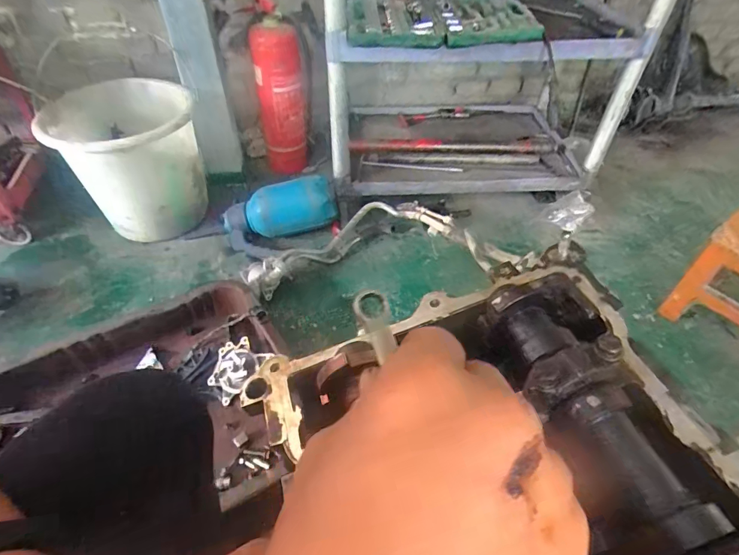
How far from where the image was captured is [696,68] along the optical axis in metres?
1.374

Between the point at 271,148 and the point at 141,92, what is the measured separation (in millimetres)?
360

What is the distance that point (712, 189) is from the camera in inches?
46.47

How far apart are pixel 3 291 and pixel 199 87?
642 mm

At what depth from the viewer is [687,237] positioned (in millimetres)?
1063

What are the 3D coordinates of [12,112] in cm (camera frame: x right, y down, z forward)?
(-85.9, -39.7, 101.0)

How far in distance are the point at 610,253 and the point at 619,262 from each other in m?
0.037

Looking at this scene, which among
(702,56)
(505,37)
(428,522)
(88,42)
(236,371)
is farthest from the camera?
(702,56)

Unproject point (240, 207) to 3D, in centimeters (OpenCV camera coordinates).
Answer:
(-32.0, -17.3, 104.0)

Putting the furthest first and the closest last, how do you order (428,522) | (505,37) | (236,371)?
1. (505,37)
2. (236,371)
3. (428,522)

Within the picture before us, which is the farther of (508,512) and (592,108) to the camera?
(592,108)

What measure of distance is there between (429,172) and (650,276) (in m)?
0.599

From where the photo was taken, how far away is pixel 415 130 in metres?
1.328

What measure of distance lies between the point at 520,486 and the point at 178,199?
1.024m

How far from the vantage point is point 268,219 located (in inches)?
41.70

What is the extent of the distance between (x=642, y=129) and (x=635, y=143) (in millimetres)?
51

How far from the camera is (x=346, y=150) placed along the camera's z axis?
109.0cm

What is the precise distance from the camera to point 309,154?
1.288m

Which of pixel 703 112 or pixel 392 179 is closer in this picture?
pixel 392 179

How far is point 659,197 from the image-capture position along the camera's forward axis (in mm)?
1169

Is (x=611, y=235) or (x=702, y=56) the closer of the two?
(x=611, y=235)

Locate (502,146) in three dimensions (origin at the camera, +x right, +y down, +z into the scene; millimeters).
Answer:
(355, -350, 1124)

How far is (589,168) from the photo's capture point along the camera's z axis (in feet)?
3.580
